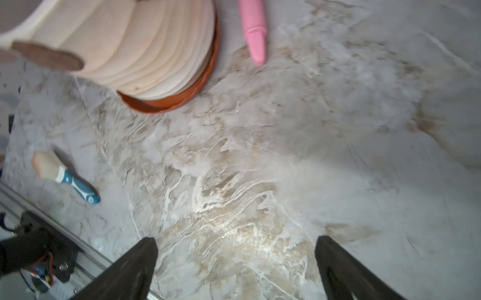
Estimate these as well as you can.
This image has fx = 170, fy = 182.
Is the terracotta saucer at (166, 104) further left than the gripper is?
yes

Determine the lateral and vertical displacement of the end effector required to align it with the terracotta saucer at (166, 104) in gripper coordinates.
left 116 mm; up 27 mm

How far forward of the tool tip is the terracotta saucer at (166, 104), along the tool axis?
207 mm

